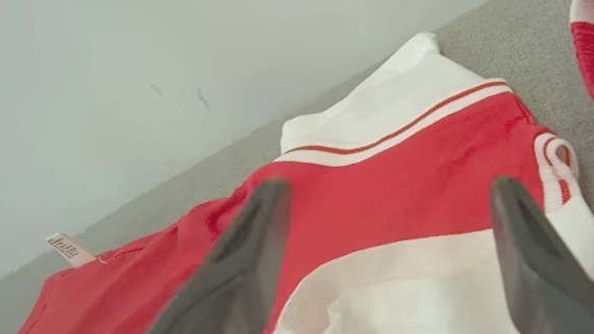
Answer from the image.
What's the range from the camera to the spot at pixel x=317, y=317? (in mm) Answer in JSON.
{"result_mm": 187}
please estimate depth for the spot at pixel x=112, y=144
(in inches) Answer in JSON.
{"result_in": 26.2}
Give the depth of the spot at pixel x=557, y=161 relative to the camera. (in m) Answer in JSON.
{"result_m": 0.163}
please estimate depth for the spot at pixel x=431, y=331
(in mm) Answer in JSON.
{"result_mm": 162}
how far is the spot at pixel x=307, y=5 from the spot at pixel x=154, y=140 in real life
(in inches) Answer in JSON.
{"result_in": 10.4}
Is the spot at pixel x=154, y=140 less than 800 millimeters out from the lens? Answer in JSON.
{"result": true}
